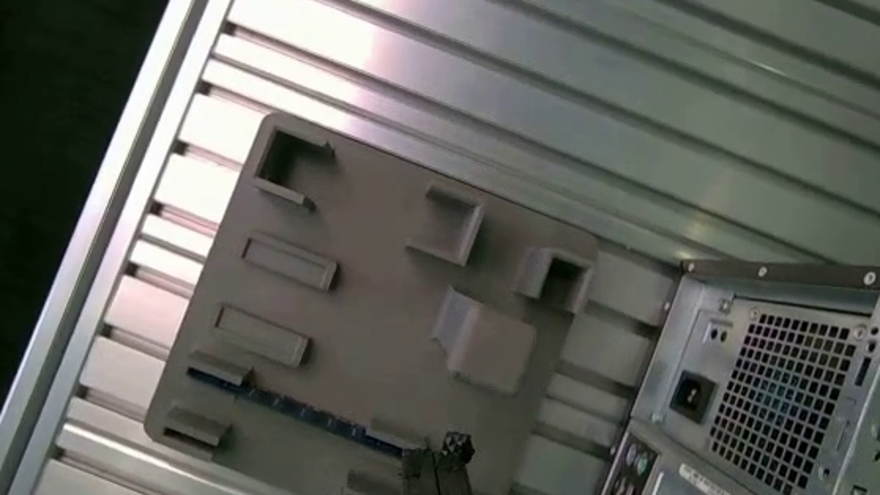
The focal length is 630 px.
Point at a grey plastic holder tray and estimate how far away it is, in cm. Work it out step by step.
Pixel: (384, 308)
Opposite edges: (204, 270), (538, 400)
Apparent size = sqrt((538 - 204)^2 + (400 - 270)^2) = 358 px
Actual size: about 21.3 cm
Depth = focal length * actual size / apparent size = 630 * 21.3 / 358 = 37.5 cm
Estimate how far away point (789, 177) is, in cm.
38.5
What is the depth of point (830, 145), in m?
0.39
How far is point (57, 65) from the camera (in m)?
1.19
